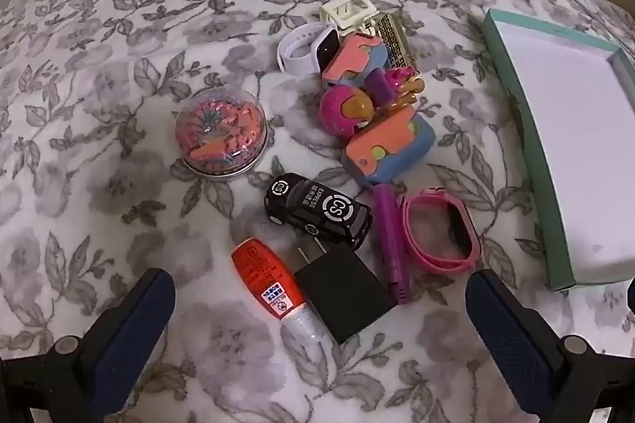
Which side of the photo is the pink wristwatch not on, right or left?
left
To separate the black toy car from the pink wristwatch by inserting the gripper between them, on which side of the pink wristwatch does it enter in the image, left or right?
left
